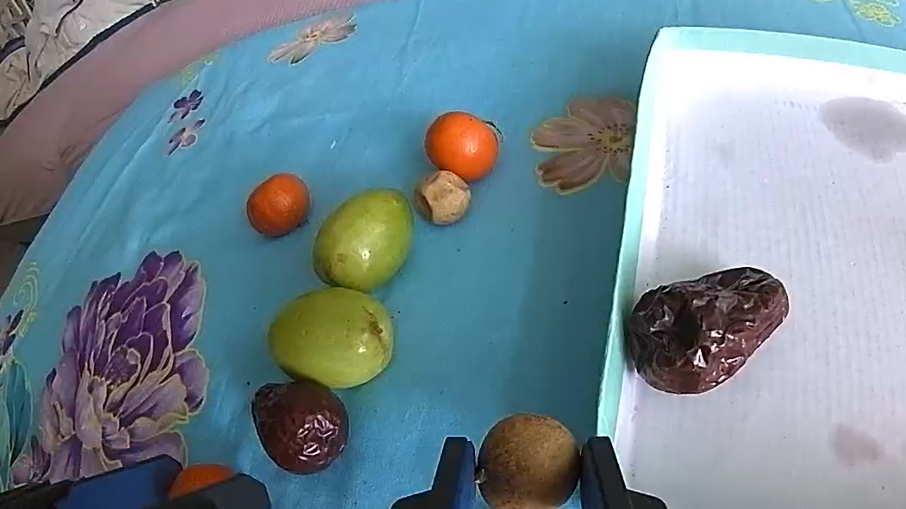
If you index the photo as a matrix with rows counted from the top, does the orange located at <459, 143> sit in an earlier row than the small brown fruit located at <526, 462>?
Yes
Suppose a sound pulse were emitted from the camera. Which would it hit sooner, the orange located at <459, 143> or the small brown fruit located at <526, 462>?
The small brown fruit
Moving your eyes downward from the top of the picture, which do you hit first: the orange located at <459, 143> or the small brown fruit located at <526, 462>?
The orange
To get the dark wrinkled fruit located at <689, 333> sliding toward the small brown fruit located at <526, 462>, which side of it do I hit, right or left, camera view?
Right
